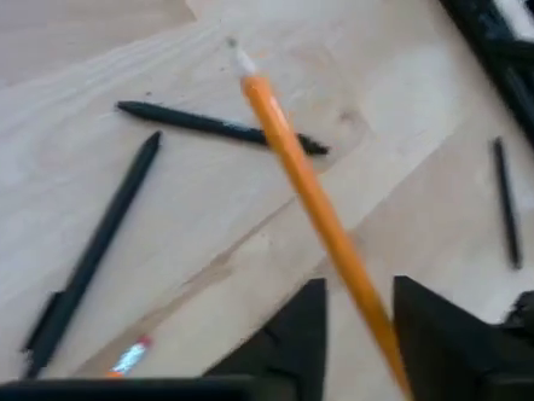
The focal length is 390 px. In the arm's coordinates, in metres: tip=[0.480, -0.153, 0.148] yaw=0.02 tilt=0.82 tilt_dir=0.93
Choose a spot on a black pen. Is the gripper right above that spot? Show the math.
Black pen: pixel (146, 110)
Spot straight below the gripper: (354, 290)
Gap right in the picture: about -0.042 m
Gap up in the picture: about 0.116 m
Picture right, in the arm's axes = (cos(yaw), sin(yaw)) = (cos(0.02), sin(0.02)) = (1.000, 0.020)
Picture up, in the arm's axes = (-sin(yaw), cos(yaw)) = (-0.020, 1.000)
Move = gap right * picture right + gap up * picture up = -0.042 * (1.000, 0.020) + 0.116 * (-0.020, 1.000) = (-0.044, 0.115) m
Target = tip + move = (0.480, -0.153) + (-0.044, 0.115) = (0.436, -0.038) m
Length of the move = sqrt((-0.044)^2 + 0.115^2) = 0.123 m
Lined up (within 0.02 m)? 0.123 >= 0.02, so no
